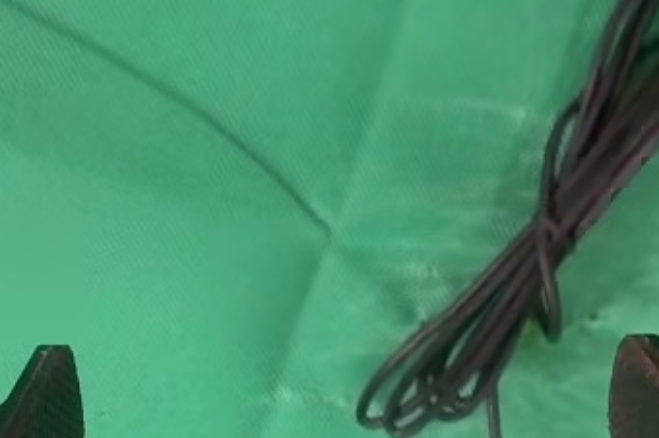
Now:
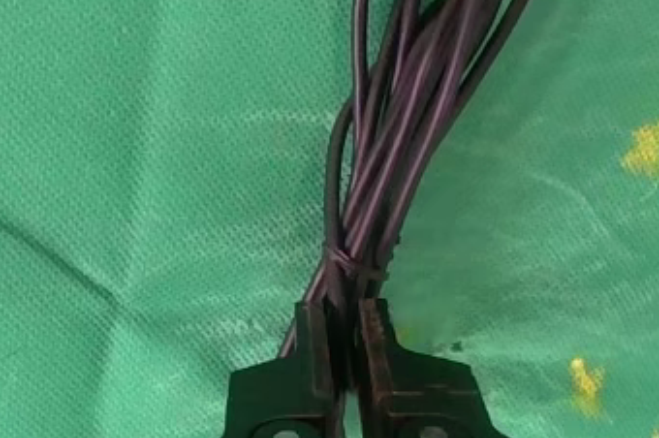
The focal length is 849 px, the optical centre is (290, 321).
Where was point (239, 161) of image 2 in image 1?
[445, 136]
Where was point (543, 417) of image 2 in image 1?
hidden
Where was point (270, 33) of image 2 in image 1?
[486, 39]
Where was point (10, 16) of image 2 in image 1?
[296, 0]
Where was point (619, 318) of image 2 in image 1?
out of view
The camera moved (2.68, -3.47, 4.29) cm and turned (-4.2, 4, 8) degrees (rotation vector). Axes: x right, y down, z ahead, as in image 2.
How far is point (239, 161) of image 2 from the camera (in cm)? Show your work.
In image 1: (445, 136)
Lens distortion: small
With the camera's turn undone = (445, 136) rotated by (4.2, -4, -8) degrees = (355, 56)
Disparity in x = 355 - 239 = 116 px
Pixels from centre = 355 - 290 = 65 px
Depth = (focal length × move right - pixels from centre × move ahead) / disparity = (849 × 2.68 - 65 × 4.29) / 116 = (2275.32 - 278.85) / 116 = 1996.47 / 116 = 17.2 cm
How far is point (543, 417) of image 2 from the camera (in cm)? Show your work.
In image 1: hidden, so can't triangulate
Depth ≈ 20.4 cm
